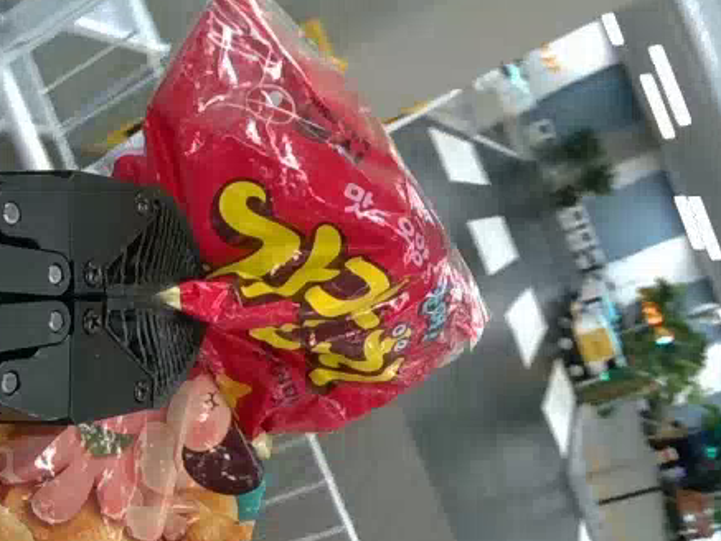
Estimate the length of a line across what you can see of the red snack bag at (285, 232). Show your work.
Actual size: about 14.4 cm
Opposite edges: (179, 53), (386, 401)
Size in pixels = sqrt((386 - 179)^2 + (401 - 53)^2) = 405 px
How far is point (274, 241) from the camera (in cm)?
20.1
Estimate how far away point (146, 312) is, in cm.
15.8
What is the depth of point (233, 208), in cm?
19.7
